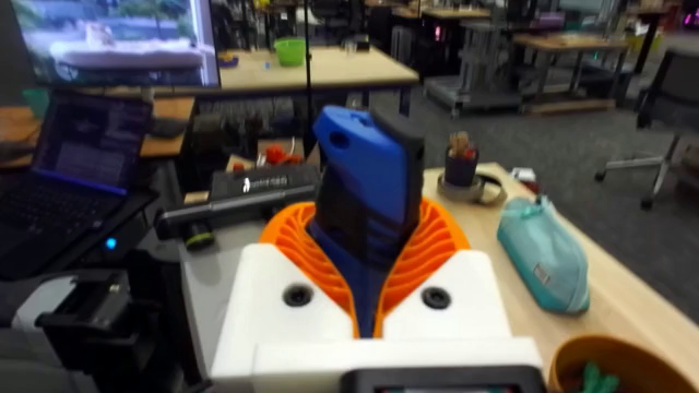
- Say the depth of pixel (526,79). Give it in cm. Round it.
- 480 cm.
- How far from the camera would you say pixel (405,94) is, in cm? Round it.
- 267 cm.
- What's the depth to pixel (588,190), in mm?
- 2860 mm.
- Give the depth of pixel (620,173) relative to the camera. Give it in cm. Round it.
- 315 cm.
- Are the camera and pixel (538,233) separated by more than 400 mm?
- Yep.
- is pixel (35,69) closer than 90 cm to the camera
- Nope.
